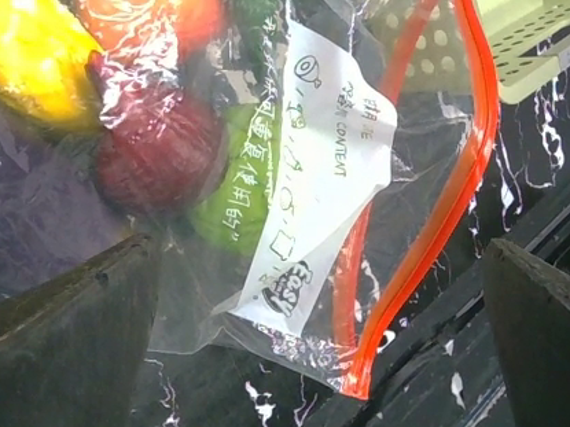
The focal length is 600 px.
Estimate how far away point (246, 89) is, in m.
0.220
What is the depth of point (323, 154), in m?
0.230
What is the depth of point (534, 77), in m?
0.324
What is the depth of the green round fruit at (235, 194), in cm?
22.0
